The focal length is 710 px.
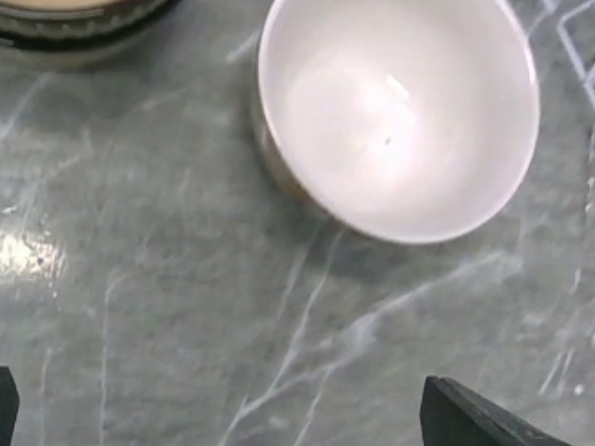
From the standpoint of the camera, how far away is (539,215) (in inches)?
14.19

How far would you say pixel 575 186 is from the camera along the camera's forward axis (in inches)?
14.61

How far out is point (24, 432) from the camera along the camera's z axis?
0.26 metres

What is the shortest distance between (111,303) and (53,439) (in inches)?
2.26

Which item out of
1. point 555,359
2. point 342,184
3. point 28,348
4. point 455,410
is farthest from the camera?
point 555,359

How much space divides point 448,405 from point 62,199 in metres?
0.20

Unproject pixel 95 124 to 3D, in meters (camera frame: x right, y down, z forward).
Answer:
(-0.081, -0.039, 0.287)

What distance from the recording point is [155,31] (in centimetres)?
30.2

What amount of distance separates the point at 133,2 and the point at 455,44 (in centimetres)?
14.4

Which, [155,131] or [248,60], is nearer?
[155,131]

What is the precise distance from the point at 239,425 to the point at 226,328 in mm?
40

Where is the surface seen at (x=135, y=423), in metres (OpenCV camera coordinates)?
(-0.064, 0.079, 0.273)

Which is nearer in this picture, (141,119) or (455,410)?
(455,410)

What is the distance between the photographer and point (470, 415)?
11.8 cm

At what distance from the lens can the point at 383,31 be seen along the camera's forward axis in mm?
310

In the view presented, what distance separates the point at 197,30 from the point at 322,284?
12.1cm

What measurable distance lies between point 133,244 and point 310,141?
0.09m

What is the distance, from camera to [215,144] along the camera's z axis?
0.30m

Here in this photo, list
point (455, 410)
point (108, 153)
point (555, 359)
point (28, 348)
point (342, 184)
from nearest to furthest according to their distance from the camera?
point (455, 410)
point (28, 348)
point (108, 153)
point (342, 184)
point (555, 359)

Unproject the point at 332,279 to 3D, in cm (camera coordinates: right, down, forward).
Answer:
(1.5, 2.5, 31.4)

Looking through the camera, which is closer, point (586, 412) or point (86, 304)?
point (86, 304)

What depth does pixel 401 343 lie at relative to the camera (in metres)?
0.32

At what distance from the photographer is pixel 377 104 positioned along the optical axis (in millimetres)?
319
